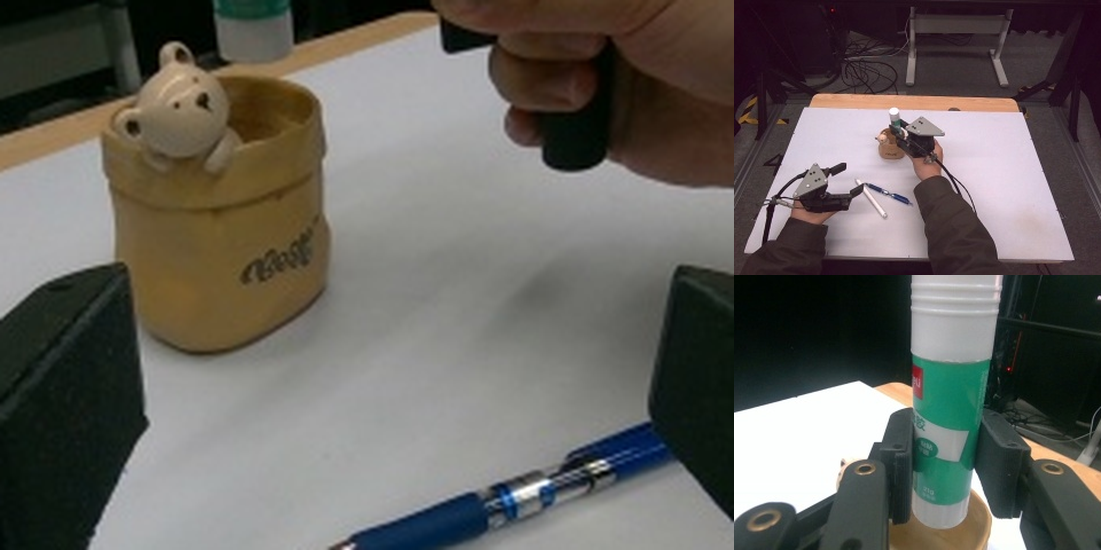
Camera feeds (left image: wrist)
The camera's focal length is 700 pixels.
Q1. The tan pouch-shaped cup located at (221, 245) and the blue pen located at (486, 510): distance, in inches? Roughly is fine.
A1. 5 in

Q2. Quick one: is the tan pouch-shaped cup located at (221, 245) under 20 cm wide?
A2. yes

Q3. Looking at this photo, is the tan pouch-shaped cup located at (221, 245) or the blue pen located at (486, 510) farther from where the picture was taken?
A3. the tan pouch-shaped cup

